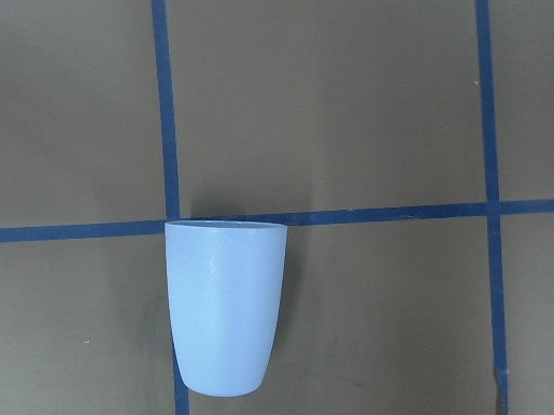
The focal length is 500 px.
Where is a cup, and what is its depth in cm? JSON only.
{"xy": [225, 263], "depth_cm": 28.7}
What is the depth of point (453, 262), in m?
0.37
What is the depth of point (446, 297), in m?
0.37
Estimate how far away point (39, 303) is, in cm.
35.7
